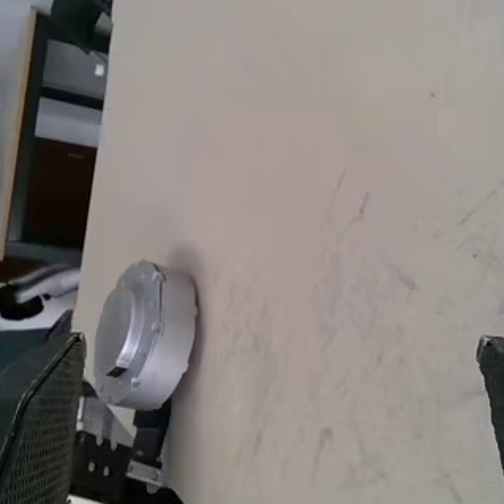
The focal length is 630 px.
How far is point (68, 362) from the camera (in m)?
0.096
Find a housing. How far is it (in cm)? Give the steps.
Location: (136, 334)
Opposite edges: (125, 409), (164, 267)
Apparent size = sqrt((164 - 125)**2 + (409 - 267)**2) = 147 px
Actual size ~ 8.8 cm
Depth = focal length * actual size / apparent size = 630 * 8.8 / 147 = 37.7 cm
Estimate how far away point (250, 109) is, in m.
0.320
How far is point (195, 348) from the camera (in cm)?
35.9
